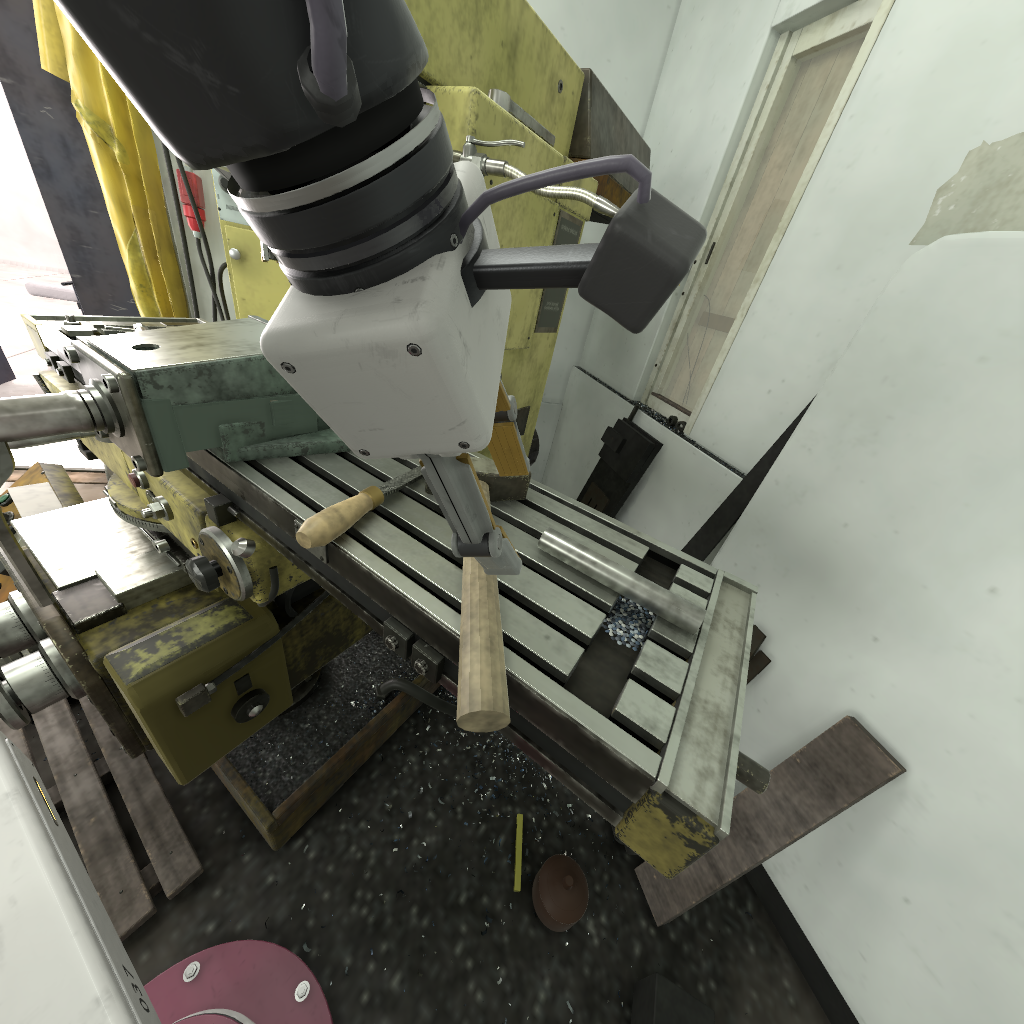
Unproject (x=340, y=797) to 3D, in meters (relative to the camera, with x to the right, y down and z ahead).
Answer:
(-0.469, 0.781, 1.045)

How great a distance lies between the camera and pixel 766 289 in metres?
1.18

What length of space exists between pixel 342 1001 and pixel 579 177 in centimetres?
131.6

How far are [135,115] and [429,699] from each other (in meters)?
2.13

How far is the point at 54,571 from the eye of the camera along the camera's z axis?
0.64m

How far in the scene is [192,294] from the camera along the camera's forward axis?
154.8cm

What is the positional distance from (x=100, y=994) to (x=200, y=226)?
2.05 metres

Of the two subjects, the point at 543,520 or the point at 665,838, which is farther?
the point at 543,520

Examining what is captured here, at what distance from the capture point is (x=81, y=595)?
0.62 m

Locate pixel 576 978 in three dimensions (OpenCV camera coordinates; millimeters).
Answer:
(145, 1047, 858)

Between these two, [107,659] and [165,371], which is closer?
[165,371]

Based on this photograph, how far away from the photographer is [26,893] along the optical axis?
0.833 feet

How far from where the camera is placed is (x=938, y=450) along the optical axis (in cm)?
72.0

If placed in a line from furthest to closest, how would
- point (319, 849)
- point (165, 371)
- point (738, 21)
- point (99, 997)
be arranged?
point (738, 21) > point (319, 849) > point (165, 371) > point (99, 997)

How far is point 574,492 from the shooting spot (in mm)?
2217

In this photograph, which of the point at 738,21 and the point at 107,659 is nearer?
the point at 107,659

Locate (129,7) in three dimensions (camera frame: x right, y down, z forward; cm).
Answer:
(-6.5, -8.6, 6.5)

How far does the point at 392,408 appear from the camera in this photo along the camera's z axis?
128mm

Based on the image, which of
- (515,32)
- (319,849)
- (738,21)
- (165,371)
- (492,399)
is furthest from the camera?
(738,21)

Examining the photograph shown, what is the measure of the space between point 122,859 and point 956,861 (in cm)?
165.5

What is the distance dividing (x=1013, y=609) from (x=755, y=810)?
0.64 m

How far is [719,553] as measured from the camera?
117.5 cm

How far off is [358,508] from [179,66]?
380 millimetres
